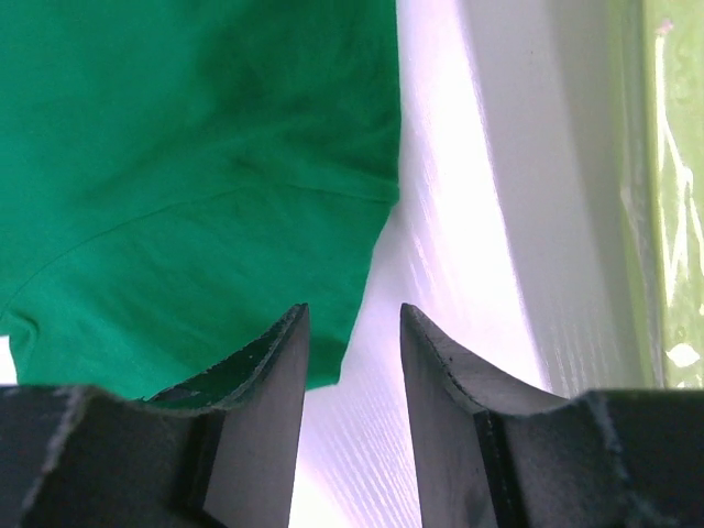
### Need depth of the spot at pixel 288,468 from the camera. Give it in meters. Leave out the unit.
0.104

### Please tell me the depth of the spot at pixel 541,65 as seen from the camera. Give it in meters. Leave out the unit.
0.155

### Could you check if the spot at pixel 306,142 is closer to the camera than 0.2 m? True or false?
true

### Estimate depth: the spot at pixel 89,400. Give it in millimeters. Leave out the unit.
35

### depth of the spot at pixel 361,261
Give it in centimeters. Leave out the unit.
18.8

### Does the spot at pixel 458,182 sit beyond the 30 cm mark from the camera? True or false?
false

